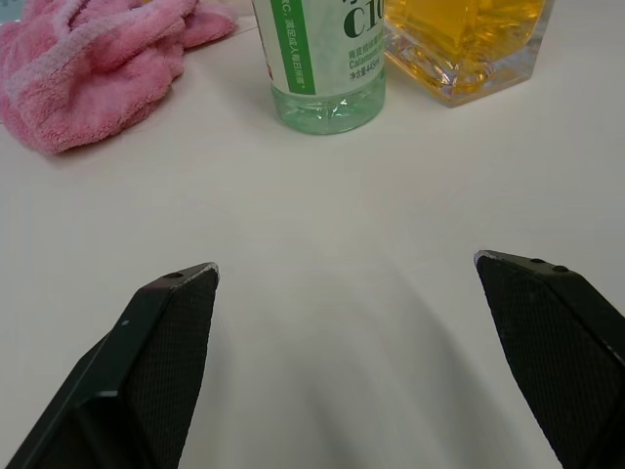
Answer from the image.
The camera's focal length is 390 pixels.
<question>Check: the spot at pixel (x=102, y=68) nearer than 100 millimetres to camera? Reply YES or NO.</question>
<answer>NO.</answer>
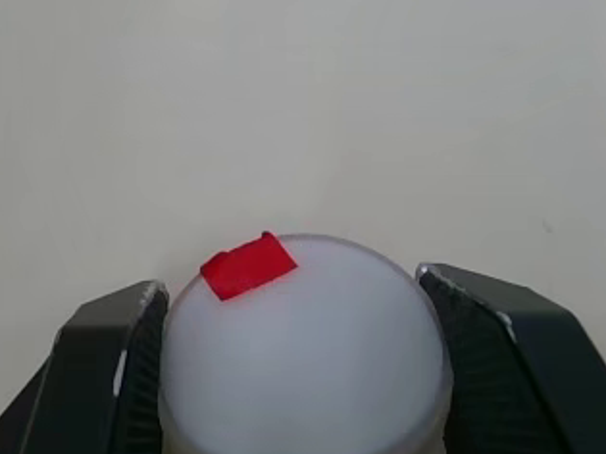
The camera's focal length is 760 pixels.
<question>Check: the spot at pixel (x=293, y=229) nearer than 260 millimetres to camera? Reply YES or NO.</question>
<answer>YES.</answer>
